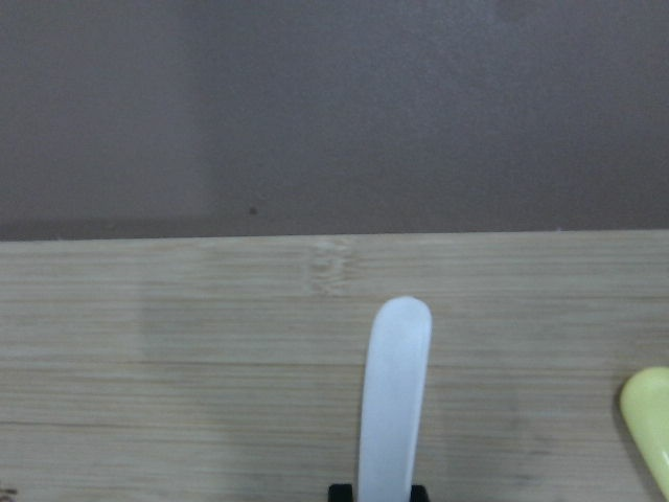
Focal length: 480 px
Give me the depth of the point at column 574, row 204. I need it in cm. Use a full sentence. The distance between the lens and the point at column 574, row 204 is 15.4 centimeters.
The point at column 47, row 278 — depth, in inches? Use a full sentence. The point at column 47, row 278 sits 6.2 inches from the camera.
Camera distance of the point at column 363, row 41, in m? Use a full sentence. In this image, the depth of the point at column 363, row 41 is roughly 0.159 meters.
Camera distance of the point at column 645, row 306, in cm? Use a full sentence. The distance from the camera to the point at column 645, row 306 is 13.9 centimeters.
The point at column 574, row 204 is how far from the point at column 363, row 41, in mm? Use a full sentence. From the point at column 363, row 41 to the point at column 574, row 204 it is 86 millimeters.
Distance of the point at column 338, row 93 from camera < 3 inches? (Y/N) N
